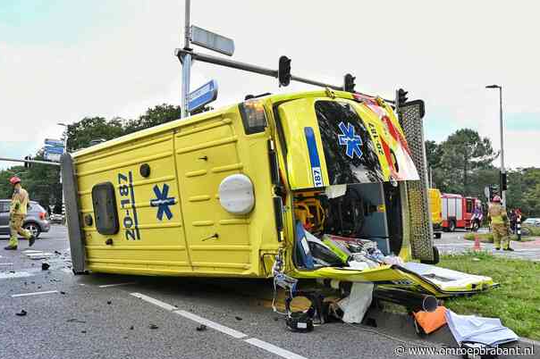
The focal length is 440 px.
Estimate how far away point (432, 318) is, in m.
3.68
